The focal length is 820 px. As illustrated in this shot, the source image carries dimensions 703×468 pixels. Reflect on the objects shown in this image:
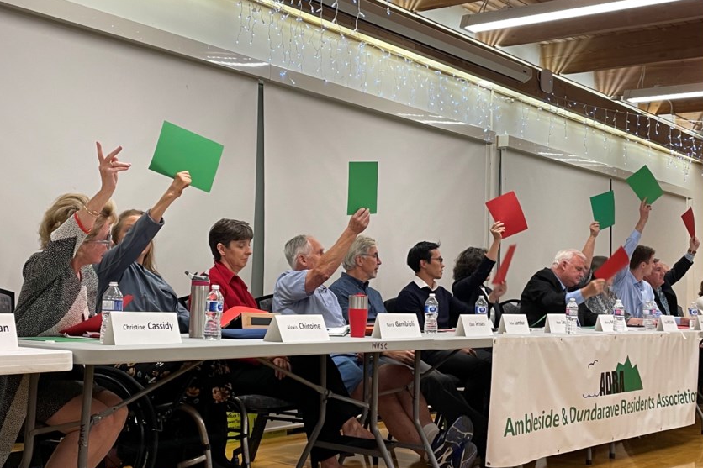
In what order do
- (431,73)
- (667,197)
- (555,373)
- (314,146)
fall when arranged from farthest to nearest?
(667,197) → (431,73) → (314,146) → (555,373)

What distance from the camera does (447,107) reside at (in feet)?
22.0

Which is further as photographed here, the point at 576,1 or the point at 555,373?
the point at 576,1

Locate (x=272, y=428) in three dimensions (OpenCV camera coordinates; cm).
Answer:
(-46, 113, 477)

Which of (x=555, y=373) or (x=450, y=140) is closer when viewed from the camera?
(x=555, y=373)

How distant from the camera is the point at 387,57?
6055 mm

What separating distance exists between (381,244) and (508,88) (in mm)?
2014

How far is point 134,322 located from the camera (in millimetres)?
2108

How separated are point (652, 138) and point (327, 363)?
698 centimetres

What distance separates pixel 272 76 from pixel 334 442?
2.55m

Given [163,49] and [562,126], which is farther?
[562,126]

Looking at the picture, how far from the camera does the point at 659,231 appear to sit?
9.76 metres

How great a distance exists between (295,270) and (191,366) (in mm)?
1543

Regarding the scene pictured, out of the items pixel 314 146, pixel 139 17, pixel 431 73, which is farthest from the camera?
pixel 431 73

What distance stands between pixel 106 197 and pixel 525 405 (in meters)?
2.00

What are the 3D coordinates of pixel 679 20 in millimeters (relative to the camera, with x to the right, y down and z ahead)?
(2234, -1453, 5571)

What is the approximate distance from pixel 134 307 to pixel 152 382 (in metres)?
0.71

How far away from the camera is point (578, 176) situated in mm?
8325

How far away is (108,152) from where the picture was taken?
4059mm

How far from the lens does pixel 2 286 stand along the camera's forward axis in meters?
3.61

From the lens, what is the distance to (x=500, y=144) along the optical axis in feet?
23.4

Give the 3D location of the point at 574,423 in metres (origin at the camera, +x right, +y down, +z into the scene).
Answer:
(1.01, 0.86, 3.72)

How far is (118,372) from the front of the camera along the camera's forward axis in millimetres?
2393
